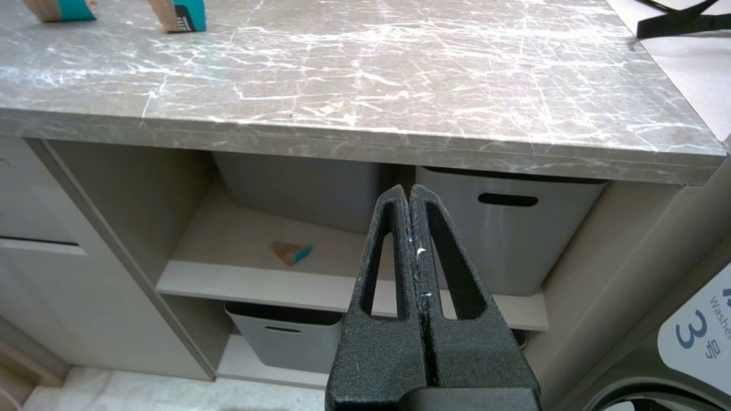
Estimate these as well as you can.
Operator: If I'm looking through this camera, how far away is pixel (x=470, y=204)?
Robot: 0.536 metres.
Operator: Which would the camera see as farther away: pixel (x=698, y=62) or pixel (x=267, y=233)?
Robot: Pixel (x=267, y=233).
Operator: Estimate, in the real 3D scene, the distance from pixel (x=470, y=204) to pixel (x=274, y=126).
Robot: 0.292 metres.
